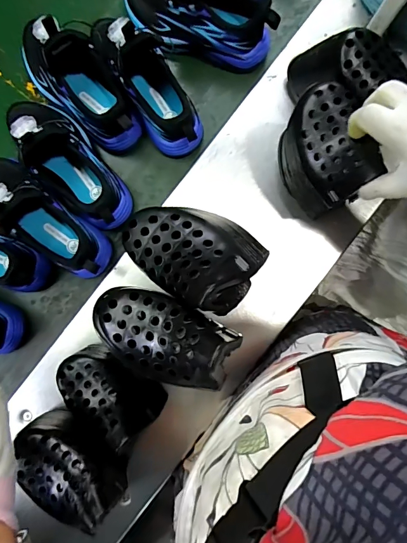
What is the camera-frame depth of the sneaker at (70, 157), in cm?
47.4
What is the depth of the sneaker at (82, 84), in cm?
48.6
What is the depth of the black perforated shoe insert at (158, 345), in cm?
34.8
